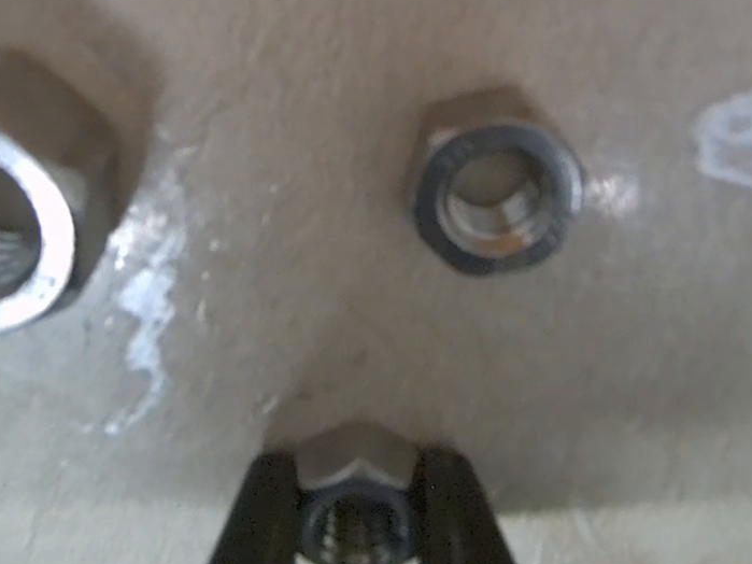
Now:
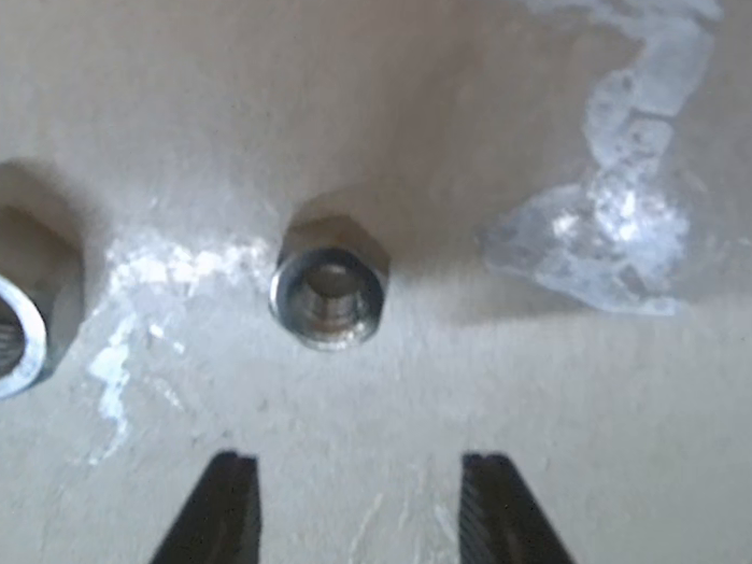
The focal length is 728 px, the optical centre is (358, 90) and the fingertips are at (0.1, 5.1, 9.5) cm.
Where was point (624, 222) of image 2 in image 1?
out of view
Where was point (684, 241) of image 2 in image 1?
out of view
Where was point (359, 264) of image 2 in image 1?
[530, 158]
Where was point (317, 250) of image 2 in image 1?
[471, 135]
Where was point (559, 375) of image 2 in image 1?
out of view
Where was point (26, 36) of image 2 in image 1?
out of view
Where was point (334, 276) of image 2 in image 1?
[488, 175]
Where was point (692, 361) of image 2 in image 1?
out of view
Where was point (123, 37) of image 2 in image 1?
out of view
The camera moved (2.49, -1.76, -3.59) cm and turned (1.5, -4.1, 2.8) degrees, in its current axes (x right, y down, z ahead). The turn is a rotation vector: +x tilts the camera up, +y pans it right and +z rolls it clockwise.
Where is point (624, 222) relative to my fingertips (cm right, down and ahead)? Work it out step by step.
Same point in image 1: out of view, so can't triangulate
Depth by eye: about 11.2 cm
Right of the camera = (x - centre x) * depth / focal length = (624 - 358) * 11.2 / 728 = 4.1 cm
Down from the camera = (y - centre y) * depth / focal length = (222 - 90) * 11.2 / 728 = 2.0 cm
From the fingertips = (right, down, depth) - fingertips = (4.1, 2.0, 11.2) - (0.1, 5.1, 9.5) = (4.0, -3.1, 1.7) cm
Is that point where the fingertips would close? no
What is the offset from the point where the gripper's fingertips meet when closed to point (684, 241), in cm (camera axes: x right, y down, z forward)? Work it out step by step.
Same point in image 1: out of view, so can't triangulate
Depth by eye: about 11.2 cm
Right of the camera = (x - centre x) * depth / focal length = (684 - 358) * 11.2 / 728 = 5.0 cm
Down from the camera = (y - centre y) * depth / focal length = (241 - 90) * 11.2 / 728 = 2.3 cm
From the fingertips = (right, down, depth) - fingertips = (5.0, 2.3, 11.2) - (0.1, 5.1, 9.5) = (4.9, -2.8, 1.7) cm
Is that point where the fingertips would close? no
